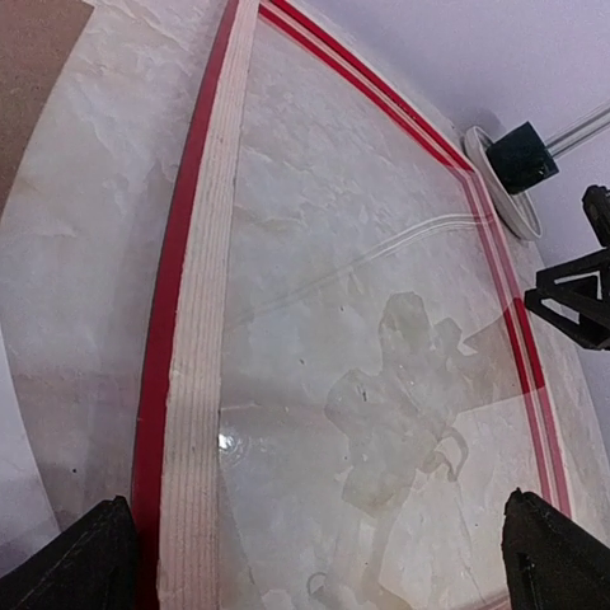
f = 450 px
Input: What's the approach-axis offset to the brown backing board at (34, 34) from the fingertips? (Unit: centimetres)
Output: Approx. 10.6 cm.
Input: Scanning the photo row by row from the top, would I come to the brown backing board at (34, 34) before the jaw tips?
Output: Yes.
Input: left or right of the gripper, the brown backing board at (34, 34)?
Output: Left, I think.
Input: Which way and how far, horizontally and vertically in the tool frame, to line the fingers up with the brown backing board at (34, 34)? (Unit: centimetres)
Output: Move the gripper 11.2 cm to the left and 12.6 cm up.
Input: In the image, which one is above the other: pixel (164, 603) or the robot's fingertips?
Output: In the image, the robot's fingertips are above pixel (164, 603).
